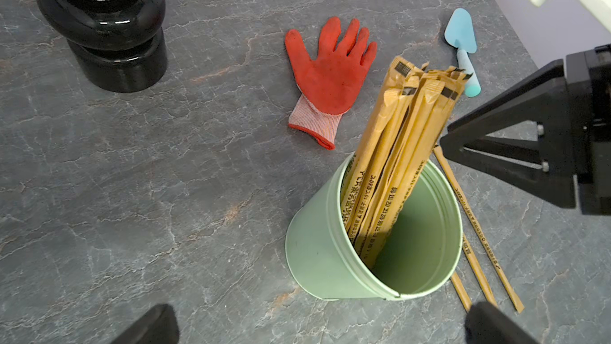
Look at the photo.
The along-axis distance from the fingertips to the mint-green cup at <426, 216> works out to 0.125 m.
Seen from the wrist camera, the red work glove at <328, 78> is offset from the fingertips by 0.019 m to the right.
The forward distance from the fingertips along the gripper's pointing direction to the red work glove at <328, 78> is 0.374 m.
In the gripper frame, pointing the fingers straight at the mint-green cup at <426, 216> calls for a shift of 0.086 m to the right and 0.061 m down.
